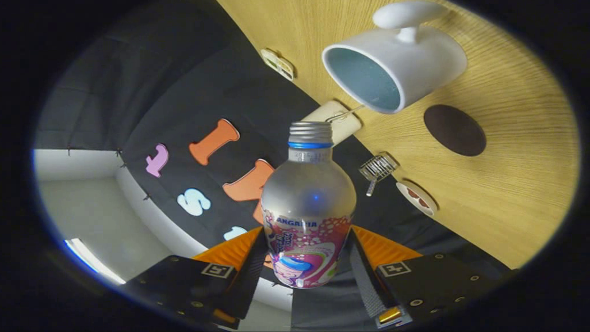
Input: Estimate how far from the lens the small bottle at x=310, y=198 is. Answer in mm. A rough figure will do. Reply in plain English.
Output: The small bottle at x=310, y=198 sits about 99 mm away.
Input: The small bottle at x=310, y=198 less wide than 70 mm?
Output: yes
